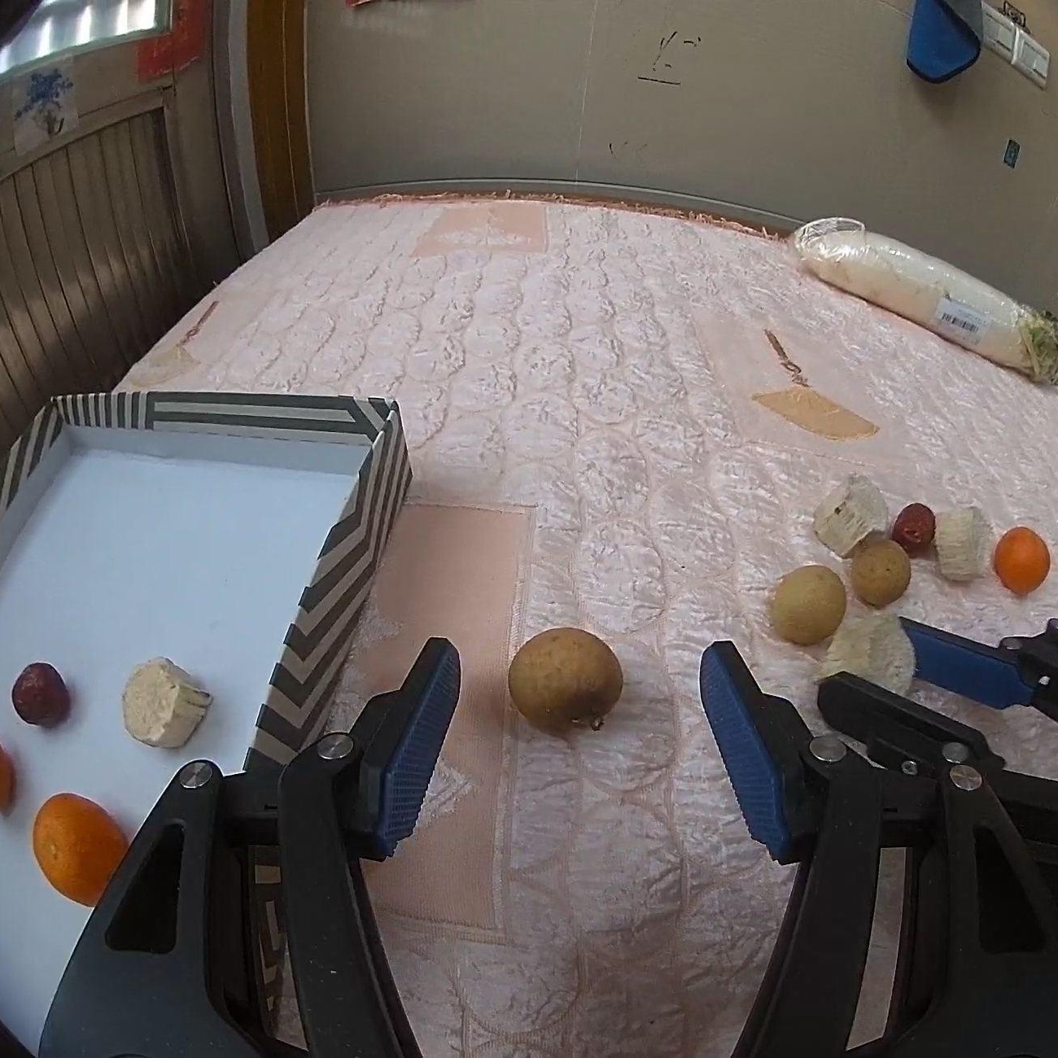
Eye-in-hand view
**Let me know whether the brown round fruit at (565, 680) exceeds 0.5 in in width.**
Yes.

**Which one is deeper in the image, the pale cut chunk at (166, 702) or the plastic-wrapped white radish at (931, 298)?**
Probably the plastic-wrapped white radish.

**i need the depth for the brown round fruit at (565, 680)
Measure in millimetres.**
It's roughly 114 mm from the lens.

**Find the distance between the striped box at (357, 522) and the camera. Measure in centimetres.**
About 12.9 cm from the camera.

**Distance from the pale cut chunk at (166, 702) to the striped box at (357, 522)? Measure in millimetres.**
About 78 mm.

